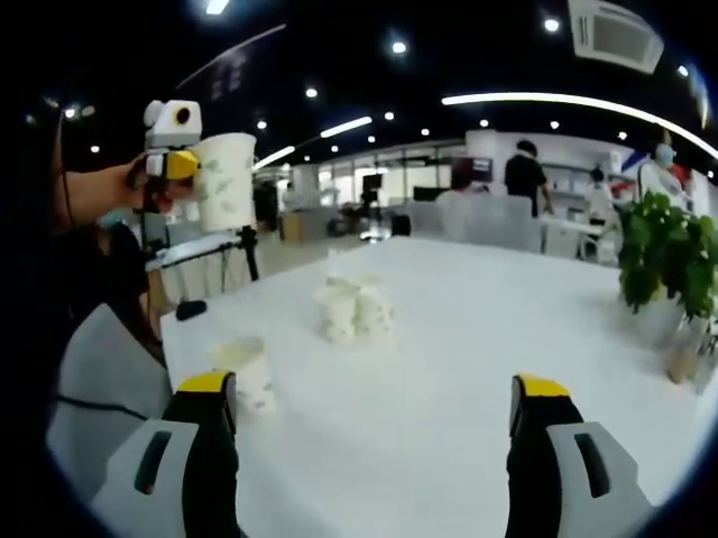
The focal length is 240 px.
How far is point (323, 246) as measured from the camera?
190.79 inches

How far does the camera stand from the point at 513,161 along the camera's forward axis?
1916 mm

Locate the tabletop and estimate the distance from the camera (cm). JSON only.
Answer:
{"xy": [471, 370], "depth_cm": 29.6}

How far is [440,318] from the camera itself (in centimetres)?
44.6

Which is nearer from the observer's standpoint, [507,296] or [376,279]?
[376,279]

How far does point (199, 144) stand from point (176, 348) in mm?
413

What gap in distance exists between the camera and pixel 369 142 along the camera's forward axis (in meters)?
5.239

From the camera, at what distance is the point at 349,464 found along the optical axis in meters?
0.176

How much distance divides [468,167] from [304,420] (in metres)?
3.149

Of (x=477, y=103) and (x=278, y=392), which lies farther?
(x=477, y=103)

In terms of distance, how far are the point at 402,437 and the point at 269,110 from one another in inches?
180.56

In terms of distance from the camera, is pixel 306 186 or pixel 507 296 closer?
pixel 507 296

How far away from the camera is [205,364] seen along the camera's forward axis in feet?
1.023

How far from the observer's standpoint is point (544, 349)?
305 mm

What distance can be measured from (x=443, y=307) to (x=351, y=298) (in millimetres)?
221

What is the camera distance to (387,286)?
24.53 inches

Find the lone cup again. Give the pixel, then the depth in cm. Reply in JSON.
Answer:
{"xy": [247, 373], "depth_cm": 20.1}

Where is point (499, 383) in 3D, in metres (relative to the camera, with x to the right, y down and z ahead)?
(0.174, 0.151, 0.261)

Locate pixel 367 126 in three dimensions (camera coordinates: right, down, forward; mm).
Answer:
(-84, -3412, 4798)

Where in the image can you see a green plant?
[662, 260]
